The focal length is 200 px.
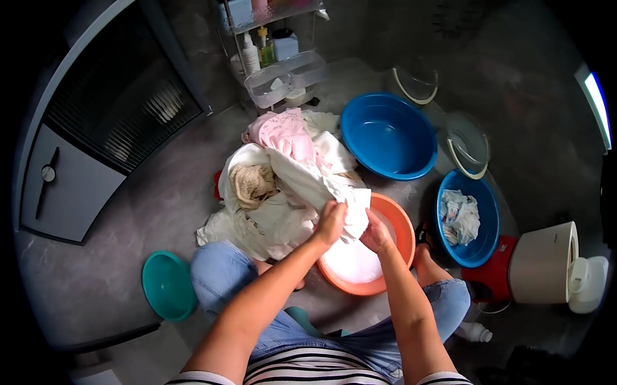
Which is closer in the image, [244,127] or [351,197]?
[351,197]

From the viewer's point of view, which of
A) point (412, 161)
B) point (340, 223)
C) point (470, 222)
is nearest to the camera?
point (340, 223)

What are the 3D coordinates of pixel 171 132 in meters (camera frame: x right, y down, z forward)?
(-0.383, -0.181, 0.403)

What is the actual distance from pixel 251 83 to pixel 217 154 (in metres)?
0.437

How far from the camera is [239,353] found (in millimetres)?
208

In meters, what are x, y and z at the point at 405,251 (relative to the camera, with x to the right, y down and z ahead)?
(0.347, 0.199, 0.692)

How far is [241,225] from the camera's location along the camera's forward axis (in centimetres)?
70.1

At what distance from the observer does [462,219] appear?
0.729 meters

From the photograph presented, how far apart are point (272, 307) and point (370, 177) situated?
72.7 centimetres

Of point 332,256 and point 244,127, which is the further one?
point 244,127

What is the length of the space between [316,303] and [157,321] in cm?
84.6

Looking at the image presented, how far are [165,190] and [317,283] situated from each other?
902 millimetres

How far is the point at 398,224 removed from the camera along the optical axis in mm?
729

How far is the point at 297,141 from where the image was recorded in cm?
71.0

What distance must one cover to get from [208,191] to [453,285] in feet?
3.276

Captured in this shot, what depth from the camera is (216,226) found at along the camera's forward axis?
2.364 feet

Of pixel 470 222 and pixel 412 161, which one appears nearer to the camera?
pixel 470 222

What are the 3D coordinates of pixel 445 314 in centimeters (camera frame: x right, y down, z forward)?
(28.9, 25.5, 31.3)

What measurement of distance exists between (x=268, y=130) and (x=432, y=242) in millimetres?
822

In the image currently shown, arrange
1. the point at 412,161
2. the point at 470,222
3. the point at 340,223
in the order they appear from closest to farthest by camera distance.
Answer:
the point at 340,223 < the point at 470,222 < the point at 412,161

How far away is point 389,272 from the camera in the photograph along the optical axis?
0.413 m

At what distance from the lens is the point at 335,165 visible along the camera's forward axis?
753mm

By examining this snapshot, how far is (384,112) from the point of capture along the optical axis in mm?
847
